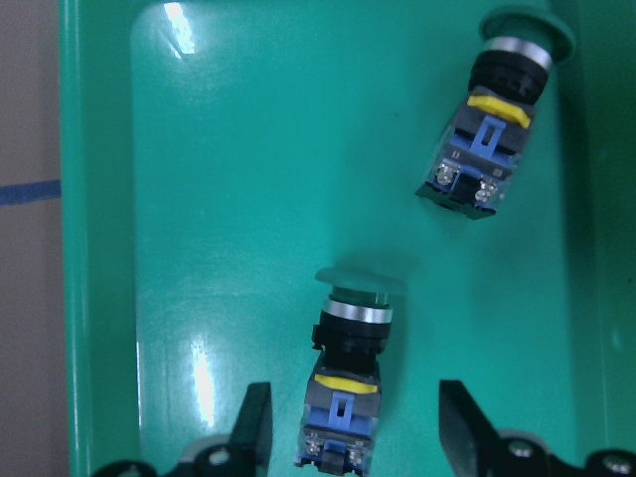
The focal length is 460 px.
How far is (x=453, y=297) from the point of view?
206 millimetres

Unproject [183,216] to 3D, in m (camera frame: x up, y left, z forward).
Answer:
(0.011, 0.065, 0.218)

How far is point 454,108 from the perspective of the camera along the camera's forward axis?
0.684ft

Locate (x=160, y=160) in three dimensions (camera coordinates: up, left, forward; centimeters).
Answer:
(3.7, 7.6, 22.0)

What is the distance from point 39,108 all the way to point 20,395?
0.14 metres

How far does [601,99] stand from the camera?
0.20m

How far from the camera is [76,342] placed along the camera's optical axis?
19.9cm

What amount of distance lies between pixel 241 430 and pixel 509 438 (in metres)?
0.07

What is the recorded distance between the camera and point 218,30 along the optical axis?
0.721ft

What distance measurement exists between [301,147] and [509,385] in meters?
0.14

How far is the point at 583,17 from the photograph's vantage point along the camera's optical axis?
20.3 centimetres

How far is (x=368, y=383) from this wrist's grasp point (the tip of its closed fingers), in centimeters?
1.9

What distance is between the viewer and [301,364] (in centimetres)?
21.3

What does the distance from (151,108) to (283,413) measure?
0.515ft

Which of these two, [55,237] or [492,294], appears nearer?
[492,294]

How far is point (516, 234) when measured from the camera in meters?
0.20

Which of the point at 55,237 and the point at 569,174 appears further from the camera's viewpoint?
the point at 55,237

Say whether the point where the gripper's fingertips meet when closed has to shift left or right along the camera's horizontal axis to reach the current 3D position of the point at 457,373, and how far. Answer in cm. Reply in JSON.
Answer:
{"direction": "right", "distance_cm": 4.9}

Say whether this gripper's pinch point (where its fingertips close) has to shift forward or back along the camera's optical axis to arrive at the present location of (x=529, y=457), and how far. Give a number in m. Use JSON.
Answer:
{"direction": "back", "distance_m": 0.055}

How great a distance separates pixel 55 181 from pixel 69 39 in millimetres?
67

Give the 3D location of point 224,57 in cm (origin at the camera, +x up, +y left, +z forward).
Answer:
(8.6, 4.5, 21.9)

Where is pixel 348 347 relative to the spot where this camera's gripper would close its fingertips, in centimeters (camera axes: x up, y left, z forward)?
(1.4, 0.1, 2.4)

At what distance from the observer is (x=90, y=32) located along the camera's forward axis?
208mm

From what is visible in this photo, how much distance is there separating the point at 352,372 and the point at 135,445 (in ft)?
0.37
